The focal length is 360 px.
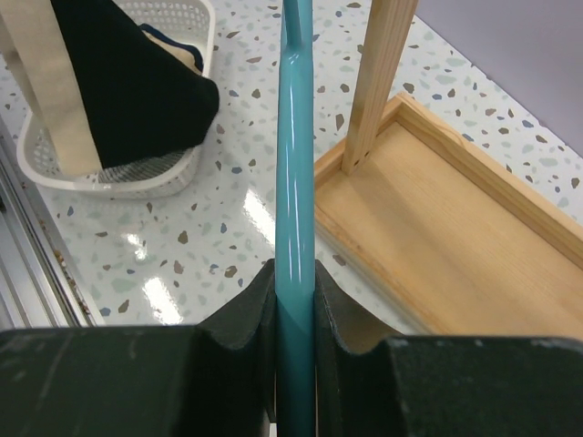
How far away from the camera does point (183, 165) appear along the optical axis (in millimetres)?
454

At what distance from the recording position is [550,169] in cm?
53.7

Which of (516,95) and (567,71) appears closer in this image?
(567,71)

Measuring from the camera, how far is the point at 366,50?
1.069ft

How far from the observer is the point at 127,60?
0.321 meters

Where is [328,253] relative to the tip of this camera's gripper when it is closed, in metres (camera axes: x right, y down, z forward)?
(0.043, 0.023, 0.349)

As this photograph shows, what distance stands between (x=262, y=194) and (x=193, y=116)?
155 millimetres

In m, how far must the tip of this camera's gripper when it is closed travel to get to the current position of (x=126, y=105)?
0.294

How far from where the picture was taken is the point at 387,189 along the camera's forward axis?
1.723ft

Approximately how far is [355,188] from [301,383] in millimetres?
447

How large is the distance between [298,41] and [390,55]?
25.2 cm

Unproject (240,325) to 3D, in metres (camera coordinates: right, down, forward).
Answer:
(-0.013, 0.022, 0.079)

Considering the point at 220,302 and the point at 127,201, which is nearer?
the point at 220,302

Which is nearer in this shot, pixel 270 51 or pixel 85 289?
pixel 85 289

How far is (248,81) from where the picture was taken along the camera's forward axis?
605 mm

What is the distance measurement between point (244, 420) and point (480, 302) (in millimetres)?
476

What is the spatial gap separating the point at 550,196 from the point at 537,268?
119 mm

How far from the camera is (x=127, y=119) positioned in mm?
362

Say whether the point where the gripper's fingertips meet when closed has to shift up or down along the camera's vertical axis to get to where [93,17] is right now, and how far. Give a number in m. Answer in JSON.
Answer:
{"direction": "up", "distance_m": 0.181}

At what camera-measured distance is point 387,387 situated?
32 millimetres

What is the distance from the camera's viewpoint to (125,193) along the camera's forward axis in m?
0.463

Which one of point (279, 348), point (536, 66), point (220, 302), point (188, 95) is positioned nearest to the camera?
point (279, 348)

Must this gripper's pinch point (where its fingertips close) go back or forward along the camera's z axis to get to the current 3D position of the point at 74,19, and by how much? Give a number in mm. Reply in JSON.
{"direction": "forward", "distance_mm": 124}

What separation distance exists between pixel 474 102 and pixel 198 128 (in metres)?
0.443

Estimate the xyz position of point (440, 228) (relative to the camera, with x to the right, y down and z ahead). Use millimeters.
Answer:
(199, 7, 503)

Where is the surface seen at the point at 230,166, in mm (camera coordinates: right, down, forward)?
(-105, -89, 549)

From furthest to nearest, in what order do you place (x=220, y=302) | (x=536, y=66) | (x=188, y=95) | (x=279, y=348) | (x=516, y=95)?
(x=516, y=95), (x=536, y=66), (x=220, y=302), (x=188, y=95), (x=279, y=348)
